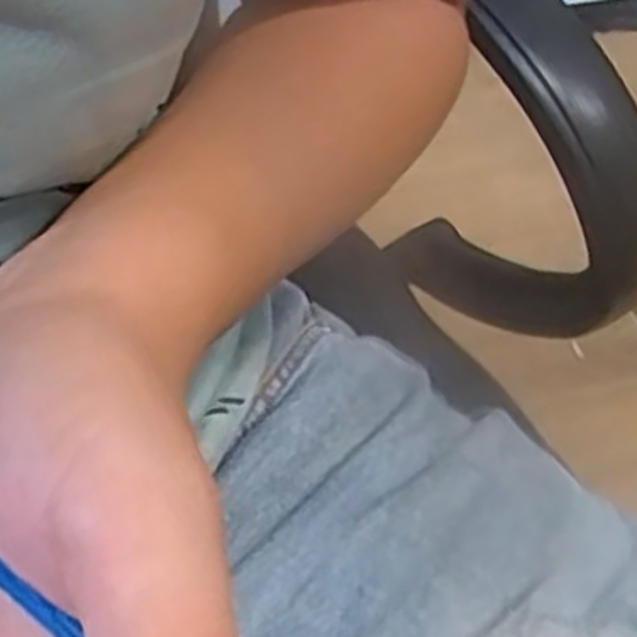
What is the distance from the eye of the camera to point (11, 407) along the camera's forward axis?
0.19 m

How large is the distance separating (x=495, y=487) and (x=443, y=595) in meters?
0.05

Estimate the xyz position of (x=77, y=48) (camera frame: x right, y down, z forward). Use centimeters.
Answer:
(-5.8, -6.5, 24.2)

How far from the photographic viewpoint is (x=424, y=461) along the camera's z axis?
0.41 meters

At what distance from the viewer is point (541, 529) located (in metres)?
0.40

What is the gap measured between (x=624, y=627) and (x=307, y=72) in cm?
23.2

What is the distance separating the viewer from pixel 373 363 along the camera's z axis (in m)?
0.46

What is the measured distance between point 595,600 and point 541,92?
0.23 metres

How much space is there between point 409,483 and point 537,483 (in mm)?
62

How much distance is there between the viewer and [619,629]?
1.220ft

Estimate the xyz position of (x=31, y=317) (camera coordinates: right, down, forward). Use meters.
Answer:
(-0.056, -0.001, 0.207)

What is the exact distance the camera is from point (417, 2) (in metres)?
0.38

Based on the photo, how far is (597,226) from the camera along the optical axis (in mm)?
469

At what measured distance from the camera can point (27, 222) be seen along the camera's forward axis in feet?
0.96

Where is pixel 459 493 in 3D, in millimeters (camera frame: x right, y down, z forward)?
(56, 68, 397)

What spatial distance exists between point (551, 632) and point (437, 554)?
1.90 inches

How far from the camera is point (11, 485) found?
0.18 m
